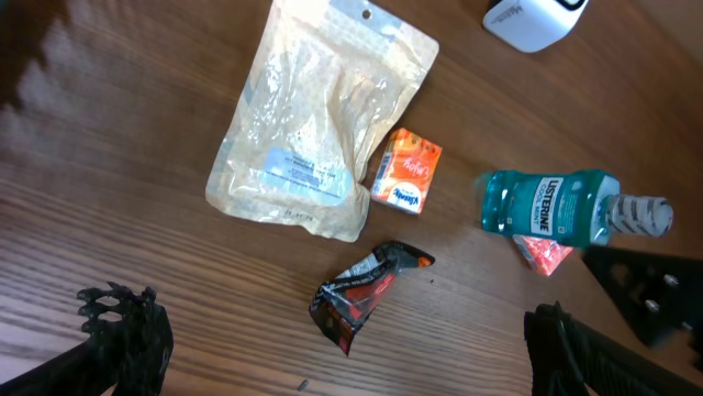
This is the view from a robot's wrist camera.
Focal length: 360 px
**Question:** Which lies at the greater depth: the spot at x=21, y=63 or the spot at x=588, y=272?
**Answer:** spot at x=588, y=272

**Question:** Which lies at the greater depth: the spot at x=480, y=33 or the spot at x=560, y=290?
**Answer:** spot at x=560, y=290

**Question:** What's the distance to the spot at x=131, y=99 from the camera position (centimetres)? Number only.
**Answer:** 28.6

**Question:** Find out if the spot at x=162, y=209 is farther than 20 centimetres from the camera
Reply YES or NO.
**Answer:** YES

